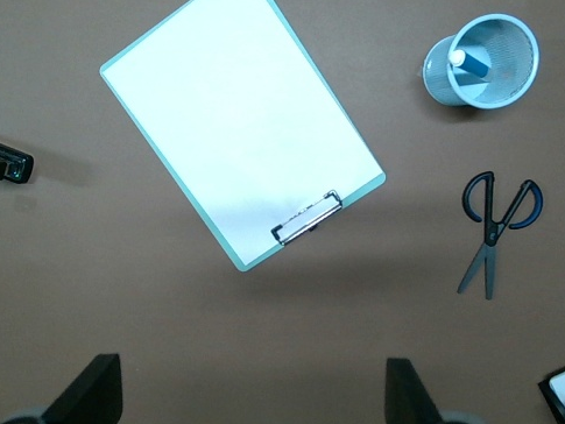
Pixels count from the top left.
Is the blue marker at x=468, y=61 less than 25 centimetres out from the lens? no
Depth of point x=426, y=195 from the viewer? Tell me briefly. The camera is 55.6 centimetres from point x=426, y=195.
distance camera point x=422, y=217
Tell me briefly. Its depth is about 56.1 centimetres.
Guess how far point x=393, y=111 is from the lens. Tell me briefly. I'd say 54.0 centimetres.
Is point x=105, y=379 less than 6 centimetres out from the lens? no
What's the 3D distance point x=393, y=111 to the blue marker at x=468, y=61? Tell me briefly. About 10.7 centimetres.
